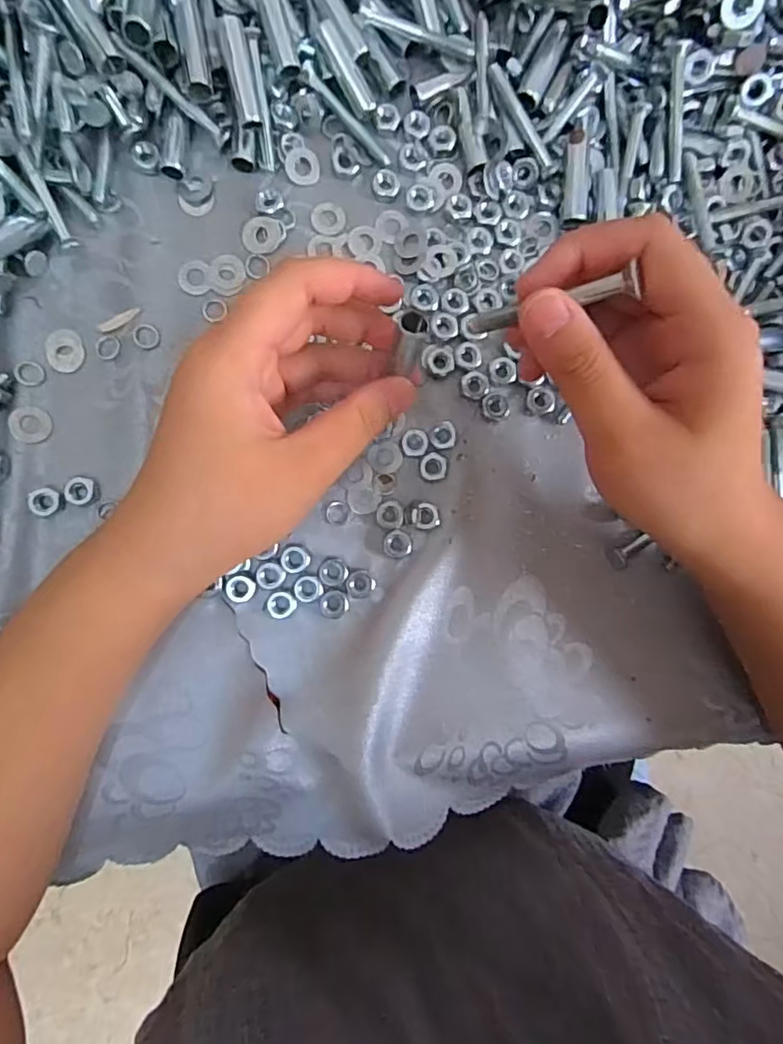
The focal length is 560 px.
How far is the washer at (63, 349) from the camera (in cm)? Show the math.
Edge pixels: (65, 329), (65, 373)
True span: about 2.0 cm
Span in the image = 373 - 329 = 44 px
Distance from the camera = focal length * true span / span in the image = 560 * 2.0 / 44 = 25.5 cm
